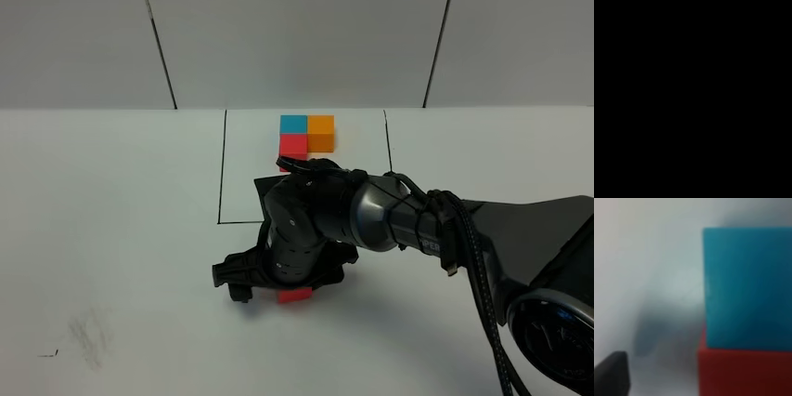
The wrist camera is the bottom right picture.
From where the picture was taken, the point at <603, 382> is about 3.6 inches away.
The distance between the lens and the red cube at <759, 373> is 3.2 inches.
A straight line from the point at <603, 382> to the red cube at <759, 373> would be 2.2 inches long.
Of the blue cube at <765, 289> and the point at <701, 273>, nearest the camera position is the blue cube at <765, 289>.
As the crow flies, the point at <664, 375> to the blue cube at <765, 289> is 3.0 inches.
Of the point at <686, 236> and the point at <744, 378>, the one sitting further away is the point at <686, 236>.
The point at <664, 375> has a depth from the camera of 5.0 inches.
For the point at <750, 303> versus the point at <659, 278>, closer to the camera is the point at <750, 303>.
